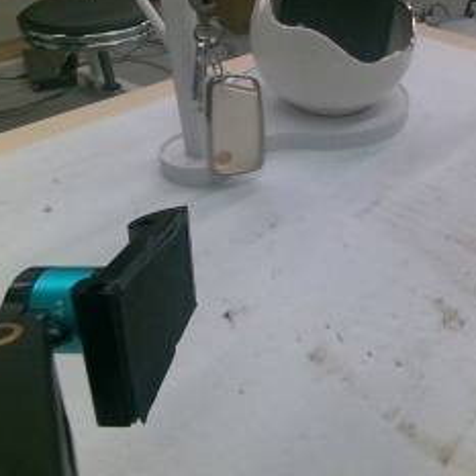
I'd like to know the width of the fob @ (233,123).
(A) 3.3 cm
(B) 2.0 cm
A
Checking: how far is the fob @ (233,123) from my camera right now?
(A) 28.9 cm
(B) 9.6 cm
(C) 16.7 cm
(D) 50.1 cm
A
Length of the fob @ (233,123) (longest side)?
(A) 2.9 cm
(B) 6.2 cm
B
